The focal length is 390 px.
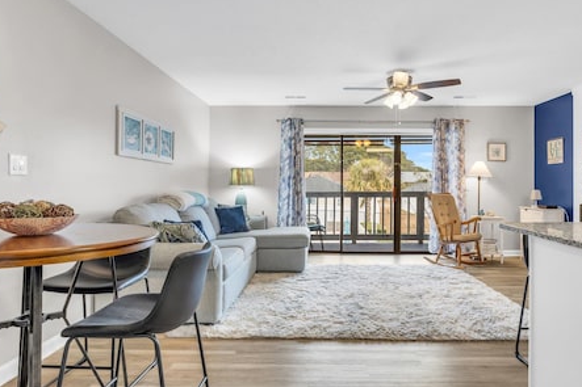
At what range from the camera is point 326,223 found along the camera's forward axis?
23.2 ft

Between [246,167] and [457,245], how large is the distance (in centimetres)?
343

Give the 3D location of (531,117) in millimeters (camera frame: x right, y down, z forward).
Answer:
(3926, -1243, 6066)

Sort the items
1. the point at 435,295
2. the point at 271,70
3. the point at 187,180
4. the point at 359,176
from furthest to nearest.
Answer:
1. the point at 359,176
2. the point at 187,180
3. the point at 271,70
4. the point at 435,295

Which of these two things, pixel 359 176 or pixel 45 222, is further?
pixel 359 176

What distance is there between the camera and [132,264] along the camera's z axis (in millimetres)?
2251

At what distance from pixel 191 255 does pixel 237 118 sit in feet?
17.0

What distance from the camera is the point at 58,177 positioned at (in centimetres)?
281

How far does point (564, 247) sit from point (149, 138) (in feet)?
12.5

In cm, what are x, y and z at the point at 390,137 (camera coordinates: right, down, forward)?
(170, -96, 644)

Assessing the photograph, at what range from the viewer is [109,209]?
3.48m

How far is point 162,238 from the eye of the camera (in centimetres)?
326

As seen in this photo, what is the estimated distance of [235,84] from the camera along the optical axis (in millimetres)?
5086

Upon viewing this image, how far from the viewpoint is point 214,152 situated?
6435mm

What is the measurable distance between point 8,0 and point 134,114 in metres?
1.55

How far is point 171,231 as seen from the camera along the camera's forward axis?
331 cm

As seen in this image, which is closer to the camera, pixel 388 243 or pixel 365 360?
pixel 365 360

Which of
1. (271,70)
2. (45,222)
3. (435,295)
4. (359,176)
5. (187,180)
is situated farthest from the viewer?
(359,176)

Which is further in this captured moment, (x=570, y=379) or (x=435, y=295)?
(x=435, y=295)

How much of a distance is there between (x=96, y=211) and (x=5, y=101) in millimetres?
1150

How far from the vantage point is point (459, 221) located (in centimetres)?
527

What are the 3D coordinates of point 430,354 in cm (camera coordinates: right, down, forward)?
(92, 106, 251)

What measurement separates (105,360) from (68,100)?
182cm
